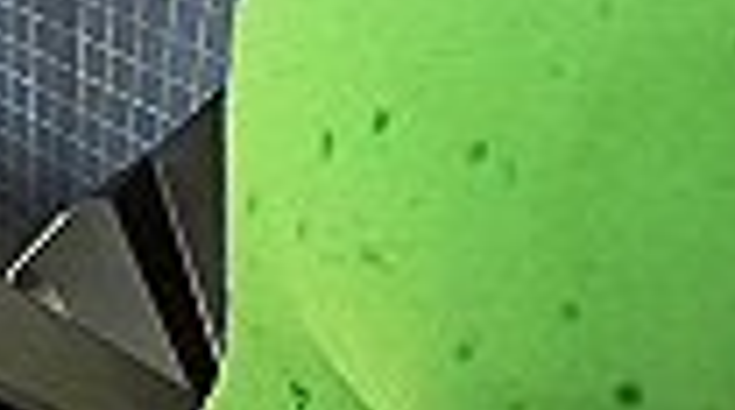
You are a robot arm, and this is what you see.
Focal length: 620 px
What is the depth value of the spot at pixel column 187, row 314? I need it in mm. 476 mm.
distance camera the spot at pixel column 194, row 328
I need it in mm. About 475 mm.
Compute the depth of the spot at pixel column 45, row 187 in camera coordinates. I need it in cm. Depth: 99.7 cm.
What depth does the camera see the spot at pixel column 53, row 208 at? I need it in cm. The spot at pixel column 53, row 208 sits about 100.6 cm away.
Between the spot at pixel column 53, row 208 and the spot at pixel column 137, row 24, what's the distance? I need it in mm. I get 388 mm.
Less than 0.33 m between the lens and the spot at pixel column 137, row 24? No
